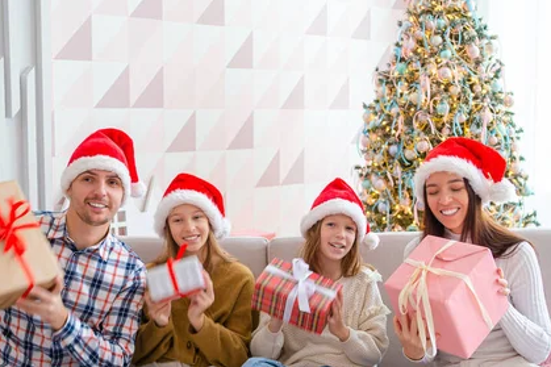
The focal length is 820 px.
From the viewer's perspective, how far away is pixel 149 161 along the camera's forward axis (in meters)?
4.16

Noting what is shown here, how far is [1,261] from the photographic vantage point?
1904mm

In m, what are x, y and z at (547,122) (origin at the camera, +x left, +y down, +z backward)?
(-1.50, -0.33, -4.56)

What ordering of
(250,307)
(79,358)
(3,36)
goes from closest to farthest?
(79,358), (250,307), (3,36)

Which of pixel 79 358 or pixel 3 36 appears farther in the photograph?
pixel 3 36

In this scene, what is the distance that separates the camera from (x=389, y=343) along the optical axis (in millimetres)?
2757

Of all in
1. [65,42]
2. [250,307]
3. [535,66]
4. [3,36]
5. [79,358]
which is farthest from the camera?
[535,66]

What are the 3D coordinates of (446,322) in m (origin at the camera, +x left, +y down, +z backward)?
(-0.46, 0.37, -2.19)

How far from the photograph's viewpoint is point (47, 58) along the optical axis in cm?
335

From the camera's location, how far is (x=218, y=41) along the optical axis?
4375 millimetres

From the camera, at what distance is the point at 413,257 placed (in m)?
2.34

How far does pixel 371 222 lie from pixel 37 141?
5.27 feet

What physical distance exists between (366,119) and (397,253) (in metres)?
1.23

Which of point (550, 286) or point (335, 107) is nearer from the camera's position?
point (550, 286)

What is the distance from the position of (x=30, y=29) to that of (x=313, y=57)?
1956mm

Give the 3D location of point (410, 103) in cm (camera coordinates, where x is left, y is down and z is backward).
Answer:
(-62, -36, -376)

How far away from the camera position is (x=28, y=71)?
328 cm

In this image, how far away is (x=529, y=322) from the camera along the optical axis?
2383 millimetres

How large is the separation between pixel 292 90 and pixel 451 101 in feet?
4.16

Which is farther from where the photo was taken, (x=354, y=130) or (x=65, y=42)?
(x=354, y=130)

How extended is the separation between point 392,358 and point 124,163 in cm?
111

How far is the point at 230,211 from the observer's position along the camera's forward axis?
15.0 ft

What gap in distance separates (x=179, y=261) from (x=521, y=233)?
124 centimetres
